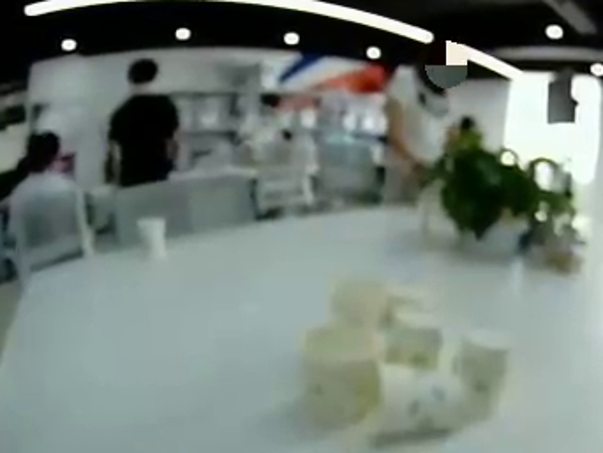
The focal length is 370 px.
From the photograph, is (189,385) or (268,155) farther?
(268,155)

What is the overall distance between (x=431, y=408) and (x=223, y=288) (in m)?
0.487

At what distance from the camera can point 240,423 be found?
0.338 meters

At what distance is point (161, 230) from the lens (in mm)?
926

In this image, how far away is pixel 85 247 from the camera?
1.858 m

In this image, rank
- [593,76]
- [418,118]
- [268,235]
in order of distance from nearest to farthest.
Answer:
[268,235], [418,118], [593,76]

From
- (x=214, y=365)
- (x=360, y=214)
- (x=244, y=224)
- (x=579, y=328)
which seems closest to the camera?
(x=214, y=365)

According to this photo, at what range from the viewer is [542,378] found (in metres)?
0.371

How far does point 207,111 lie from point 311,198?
251.3 cm

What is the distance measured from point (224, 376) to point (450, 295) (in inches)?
16.87

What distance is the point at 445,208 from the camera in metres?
0.898

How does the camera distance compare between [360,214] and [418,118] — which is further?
[418,118]

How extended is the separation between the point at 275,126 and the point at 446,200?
4493 millimetres

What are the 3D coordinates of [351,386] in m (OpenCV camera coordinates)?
(0.044, 0.145, 0.316)

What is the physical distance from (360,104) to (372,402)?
18.342 feet

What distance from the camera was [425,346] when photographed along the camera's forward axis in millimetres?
357

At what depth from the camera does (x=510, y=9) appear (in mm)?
3472

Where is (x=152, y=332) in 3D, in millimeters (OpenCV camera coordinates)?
(-236, 150, 534)

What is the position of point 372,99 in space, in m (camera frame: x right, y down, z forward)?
(1.021, -2.001, 5.543)

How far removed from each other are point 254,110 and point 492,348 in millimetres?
5032

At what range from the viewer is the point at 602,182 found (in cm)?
385.8

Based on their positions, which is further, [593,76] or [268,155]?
[593,76]

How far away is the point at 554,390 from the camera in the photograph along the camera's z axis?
1.125 ft
